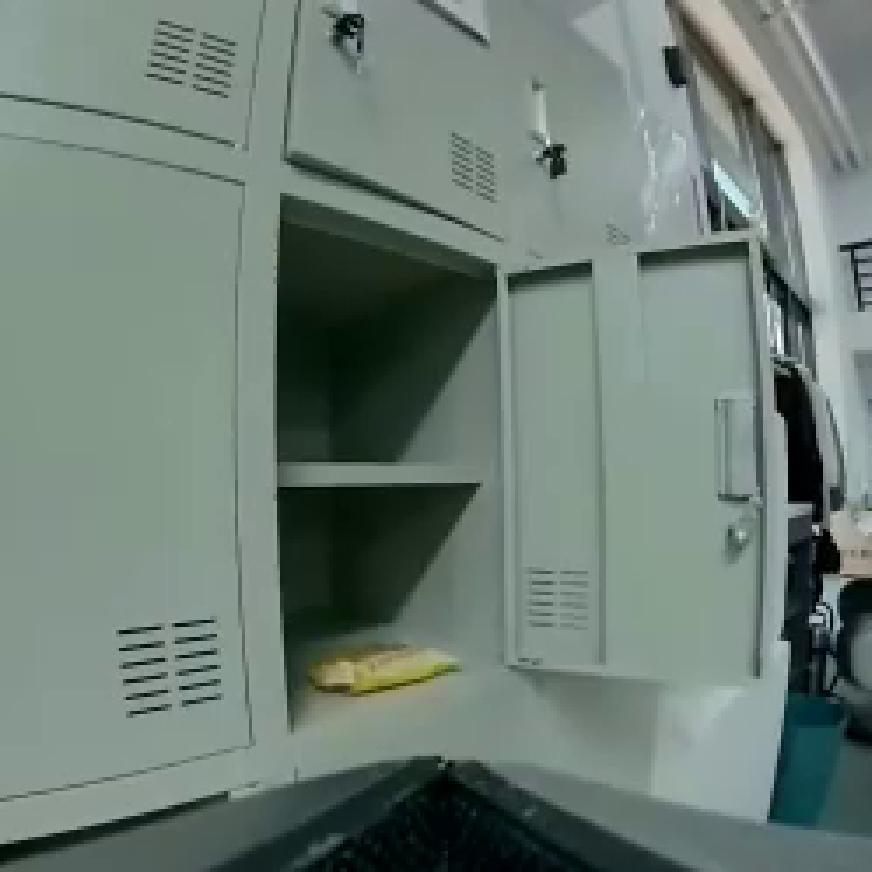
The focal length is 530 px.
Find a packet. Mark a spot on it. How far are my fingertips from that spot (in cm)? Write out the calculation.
Where the fingertips would meet: at (474, 743), depth ≈ 11.0 cm
Packet: at (372, 674), depth ≈ 45.7 cm
Ahead = object depth - fingertip depth = 45.7 - 11.0 = 34.7 cm
Right of the fingertips ≈ -6.6 cm
Down from the fingertips ≈ 10.2 cm
Total distance = sqrt(ahead^2 + right^2 + down^2) = sqrt(34.7^2 + (-6.6)^2 + 10.2^2) = 36.8 cm
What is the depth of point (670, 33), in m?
1.94
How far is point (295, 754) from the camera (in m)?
0.37
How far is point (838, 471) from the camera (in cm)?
215.7
